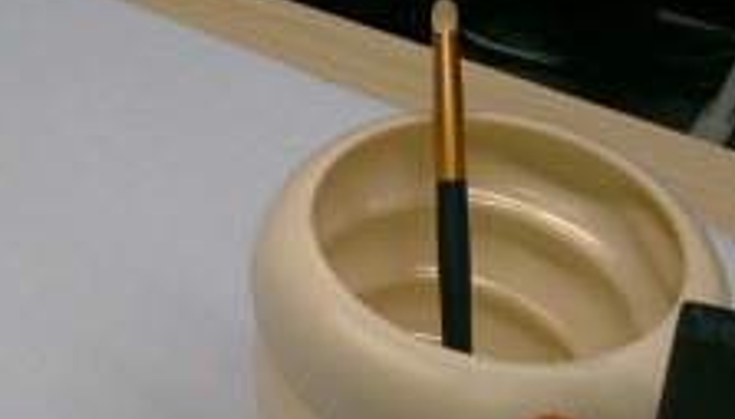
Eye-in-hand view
From the viewpoint of this photo, point (x=133, y=354) is 23.5 cm away.
The distance from the camera to point (x=64, y=21) is 40.3 cm.
As the crow flies, point (x=163, y=37) to point (x=64, y=288) is 18.8 cm.
